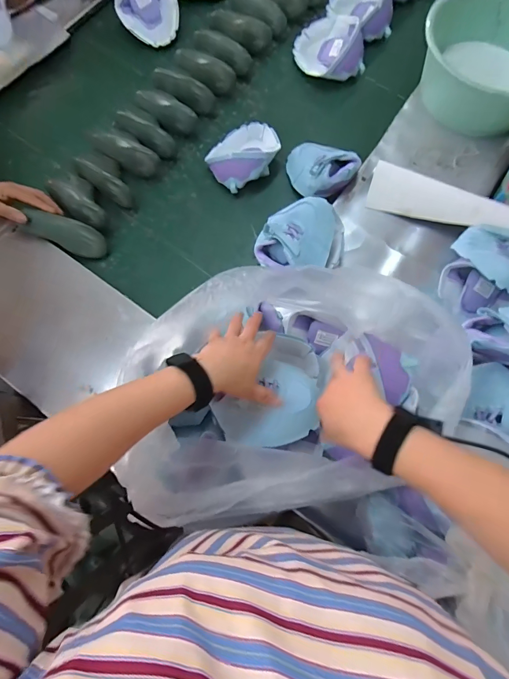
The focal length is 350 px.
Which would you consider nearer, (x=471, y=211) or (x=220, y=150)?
(x=471, y=211)

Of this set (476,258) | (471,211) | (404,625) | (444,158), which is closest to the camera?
(404,625)

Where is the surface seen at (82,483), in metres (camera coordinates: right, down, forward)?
(-0.156, 0.130, 0.317)

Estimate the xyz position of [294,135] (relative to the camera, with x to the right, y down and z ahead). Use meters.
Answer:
(0.089, -0.452, 0.778)

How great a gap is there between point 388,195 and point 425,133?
0.648 feet

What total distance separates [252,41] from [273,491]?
96.1cm

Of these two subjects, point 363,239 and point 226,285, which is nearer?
point 226,285

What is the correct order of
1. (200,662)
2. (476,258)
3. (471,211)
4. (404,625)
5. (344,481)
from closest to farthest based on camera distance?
(200,662)
(404,625)
(344,481)
(476,258)
(471,211)

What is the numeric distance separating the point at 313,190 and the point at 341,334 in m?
0.328

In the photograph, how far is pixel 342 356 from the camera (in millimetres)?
458

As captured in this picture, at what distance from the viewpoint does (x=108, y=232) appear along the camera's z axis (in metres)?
0.724

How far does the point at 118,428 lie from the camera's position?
336 mm

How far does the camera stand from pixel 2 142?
2.548ft

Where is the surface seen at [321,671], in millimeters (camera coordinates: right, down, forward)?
(34, 169, 179)

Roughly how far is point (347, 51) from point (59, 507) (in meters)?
0.995

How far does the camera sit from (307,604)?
21.1 cm

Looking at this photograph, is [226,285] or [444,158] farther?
[444,158]

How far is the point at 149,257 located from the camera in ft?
2.357

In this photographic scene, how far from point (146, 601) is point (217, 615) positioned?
0.043 meters

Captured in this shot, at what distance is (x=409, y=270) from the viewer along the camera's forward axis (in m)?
0.675

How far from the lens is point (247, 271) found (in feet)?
1.493

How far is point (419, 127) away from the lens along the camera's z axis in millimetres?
748

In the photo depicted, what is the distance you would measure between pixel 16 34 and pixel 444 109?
99.5 cm
